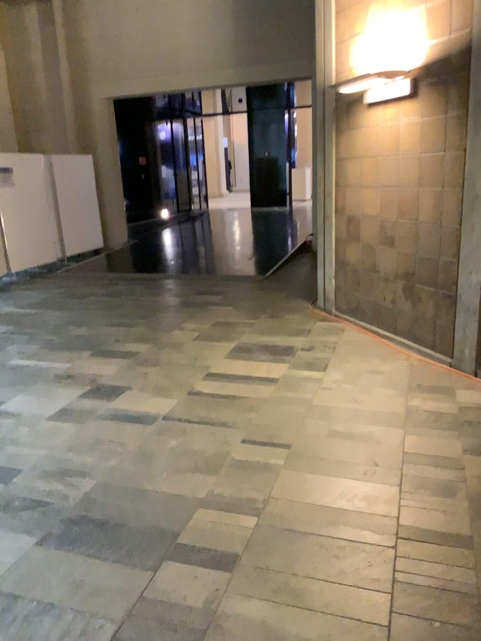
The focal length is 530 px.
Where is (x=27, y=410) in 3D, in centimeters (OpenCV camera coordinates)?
(-144, 66, 362)

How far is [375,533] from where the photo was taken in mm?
2295

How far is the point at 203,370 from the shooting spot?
165 inches

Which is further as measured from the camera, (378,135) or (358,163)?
(358,163)

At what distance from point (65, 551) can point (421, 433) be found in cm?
201

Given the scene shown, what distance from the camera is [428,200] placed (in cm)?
404

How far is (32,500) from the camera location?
2.64 metres

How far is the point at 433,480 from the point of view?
264cm

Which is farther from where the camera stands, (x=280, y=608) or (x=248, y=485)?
(x=248, y=485)

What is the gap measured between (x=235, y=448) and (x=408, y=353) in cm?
196

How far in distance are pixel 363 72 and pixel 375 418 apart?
9.64ft

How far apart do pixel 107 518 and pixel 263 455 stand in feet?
2.95

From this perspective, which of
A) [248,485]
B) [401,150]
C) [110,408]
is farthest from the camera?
[401,150]

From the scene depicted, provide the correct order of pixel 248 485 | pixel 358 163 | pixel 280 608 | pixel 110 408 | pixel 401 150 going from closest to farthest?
pixel 280 608 < pixel 248 485 < pixel 110 408 < pixel 401 150 < pixel 358 163

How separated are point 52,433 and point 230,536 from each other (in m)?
1.50

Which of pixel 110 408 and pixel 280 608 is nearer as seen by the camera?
pixel 280 608

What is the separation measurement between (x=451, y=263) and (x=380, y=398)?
3.83 feet

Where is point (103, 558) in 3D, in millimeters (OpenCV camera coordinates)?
(-570, 1021, 2223)

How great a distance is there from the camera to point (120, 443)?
3.16 m

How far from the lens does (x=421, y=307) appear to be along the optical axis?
4301 millimetres

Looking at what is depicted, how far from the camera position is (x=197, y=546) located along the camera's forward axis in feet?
7.46

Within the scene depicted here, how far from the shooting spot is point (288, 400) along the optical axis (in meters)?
3.61

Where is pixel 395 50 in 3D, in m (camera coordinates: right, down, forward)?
(1.20, -2.03, 4.11)
